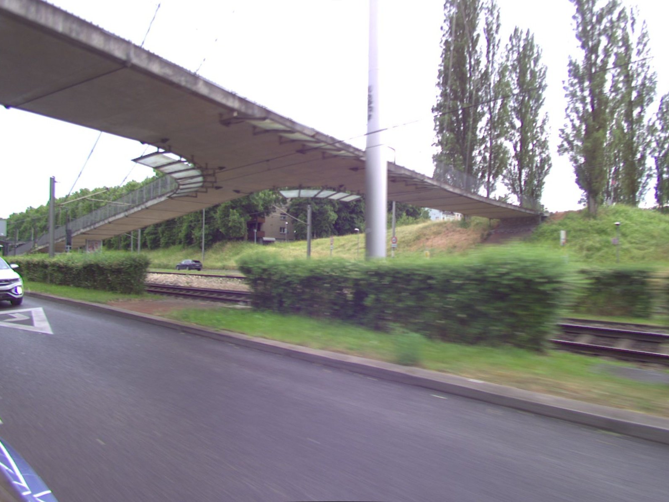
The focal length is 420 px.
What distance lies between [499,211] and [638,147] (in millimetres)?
22077

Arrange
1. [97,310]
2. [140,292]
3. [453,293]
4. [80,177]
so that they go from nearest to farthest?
[453,293]
[97,310]
[140,292]
[80,177]

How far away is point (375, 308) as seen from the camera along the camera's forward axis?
7705 millimetres

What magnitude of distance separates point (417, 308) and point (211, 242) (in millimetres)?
63593

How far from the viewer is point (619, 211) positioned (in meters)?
37.9

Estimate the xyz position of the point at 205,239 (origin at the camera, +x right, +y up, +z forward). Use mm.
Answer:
(-20190, 1674, 65748)

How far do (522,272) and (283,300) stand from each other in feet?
17.9

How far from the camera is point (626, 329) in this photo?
25.9ft

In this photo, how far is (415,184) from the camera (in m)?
21.5

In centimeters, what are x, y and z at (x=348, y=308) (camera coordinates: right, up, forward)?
(29, -113, 850)

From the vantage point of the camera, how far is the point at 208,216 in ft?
219

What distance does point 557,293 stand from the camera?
5565 mm

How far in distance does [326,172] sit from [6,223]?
797 inches

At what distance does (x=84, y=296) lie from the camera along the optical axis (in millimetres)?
13163

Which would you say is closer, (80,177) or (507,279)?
(507,279)

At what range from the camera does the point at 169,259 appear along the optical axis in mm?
69972

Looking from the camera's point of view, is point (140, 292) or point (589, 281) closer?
point (589, 281)

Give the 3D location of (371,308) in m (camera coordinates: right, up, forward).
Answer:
(0.73, -1.08, 8.11)

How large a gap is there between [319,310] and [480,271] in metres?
3.85

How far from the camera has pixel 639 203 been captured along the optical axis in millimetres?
46859

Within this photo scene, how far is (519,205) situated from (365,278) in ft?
108

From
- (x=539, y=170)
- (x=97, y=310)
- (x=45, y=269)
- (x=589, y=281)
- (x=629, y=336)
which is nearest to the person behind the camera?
(x=589, y=281)

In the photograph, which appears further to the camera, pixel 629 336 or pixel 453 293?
pixel 629 336
